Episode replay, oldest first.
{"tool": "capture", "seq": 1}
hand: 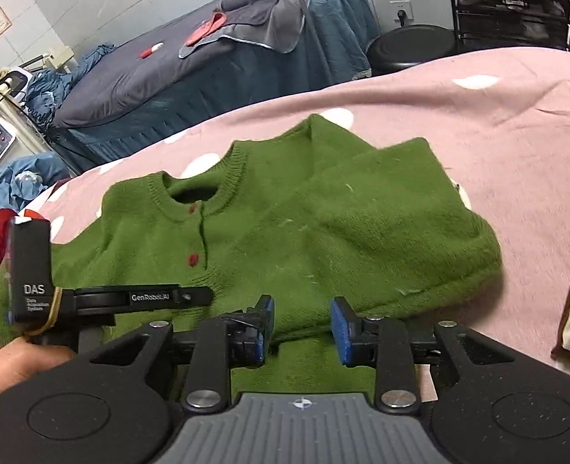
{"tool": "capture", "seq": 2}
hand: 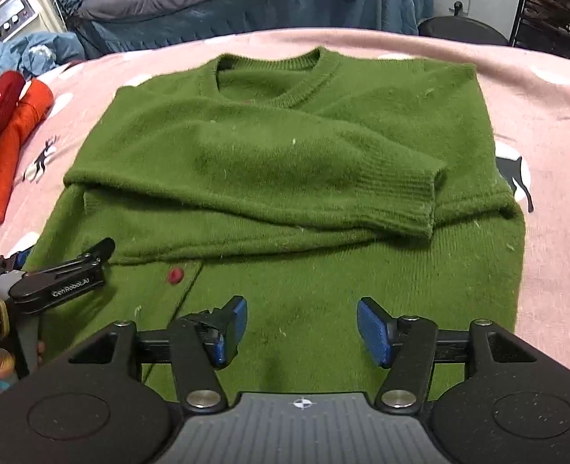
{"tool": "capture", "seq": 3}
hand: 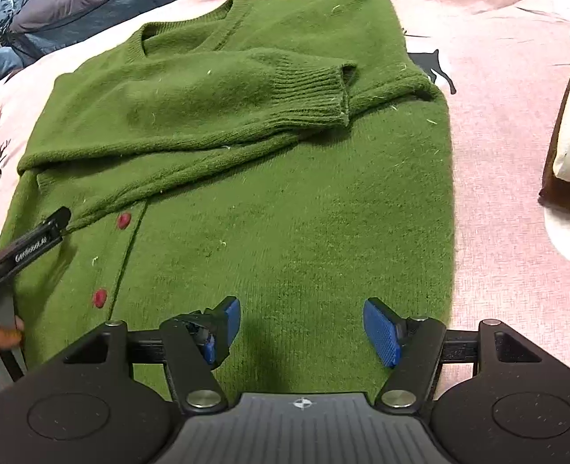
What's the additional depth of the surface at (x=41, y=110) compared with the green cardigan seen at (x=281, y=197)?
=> ~189 mm
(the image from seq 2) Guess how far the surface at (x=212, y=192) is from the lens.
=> ~264 mm
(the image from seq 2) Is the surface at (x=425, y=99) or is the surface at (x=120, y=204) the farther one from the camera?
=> the surface at (x=120, y=204)
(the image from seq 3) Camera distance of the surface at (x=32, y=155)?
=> ~280 mm
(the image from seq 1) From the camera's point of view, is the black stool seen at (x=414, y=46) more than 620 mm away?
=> yes
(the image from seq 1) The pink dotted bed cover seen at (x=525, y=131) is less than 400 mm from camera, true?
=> yes
